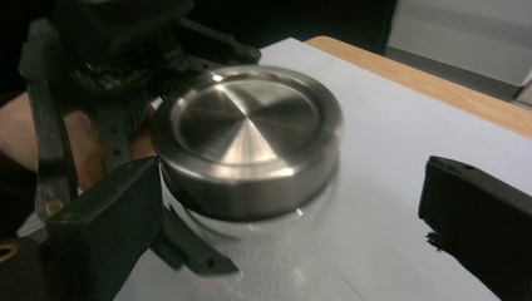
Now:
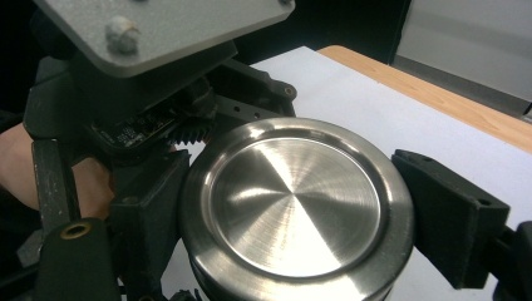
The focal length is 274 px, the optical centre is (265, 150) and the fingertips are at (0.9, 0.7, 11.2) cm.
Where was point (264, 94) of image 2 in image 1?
[232, 57]
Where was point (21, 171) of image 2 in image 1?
[21, 134]
